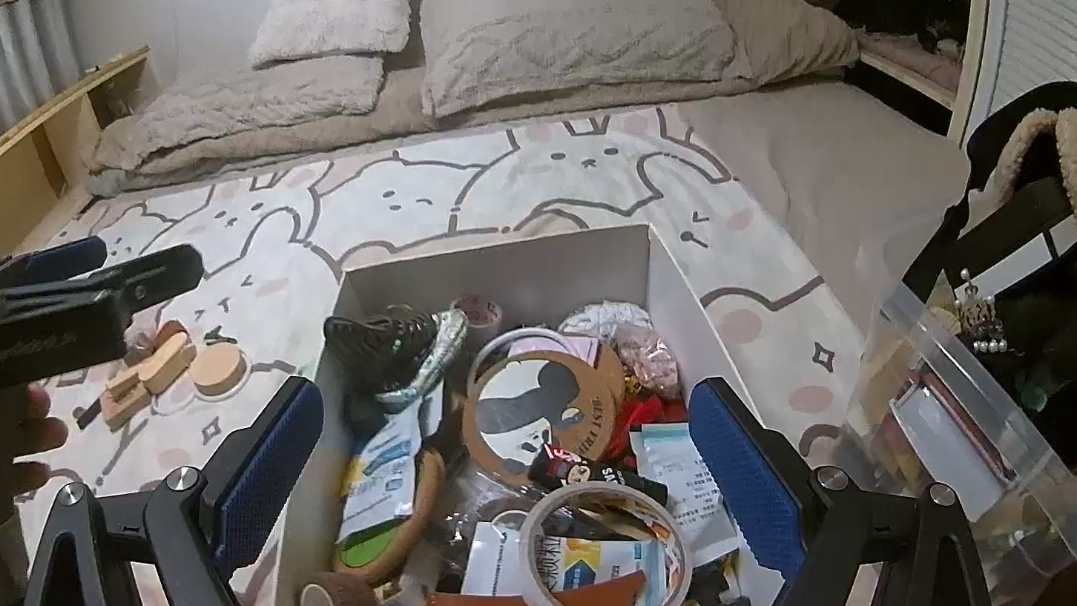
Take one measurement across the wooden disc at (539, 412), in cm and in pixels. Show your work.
Actual span ≈ 10.0 cm
Opposite edges: (464, 441), (611, 386)
Span in the image = √((611 − 464)² + (441 − 386)²) = 157 px
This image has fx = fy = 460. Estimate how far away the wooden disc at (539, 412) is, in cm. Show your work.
Depth = focal length × actual span ÷ span in the image = 460 × 10.0 ÷ 157 = 29.3 cm
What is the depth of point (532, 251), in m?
0.373
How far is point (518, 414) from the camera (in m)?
0.279
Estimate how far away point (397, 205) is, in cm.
65.7
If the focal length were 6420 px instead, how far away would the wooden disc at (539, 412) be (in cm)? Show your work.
Depth = focal length × actual span ÷ span in the image = 6420 × 10.0 ÷ 157 = 408.9 cm
